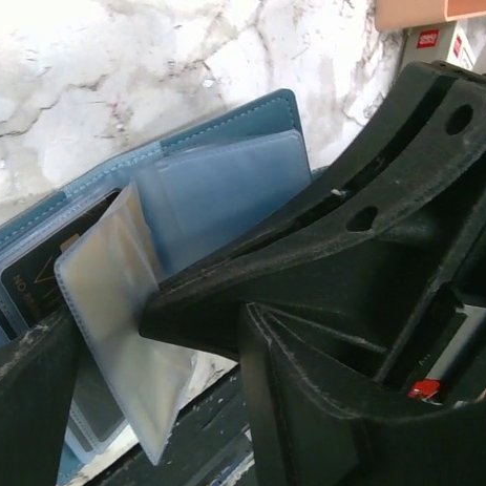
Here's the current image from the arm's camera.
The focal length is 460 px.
[request] So if I just push forward from here, do I pass within 2cm of the black card marked VIP seen at [29, 283]?
1) No 2) Yes
[reply] 1) No
[request] How much more must the gripper move forward for its fingers to be level with the black card marked VIP seen at [29, 283]?
[reply] 0.5cm.
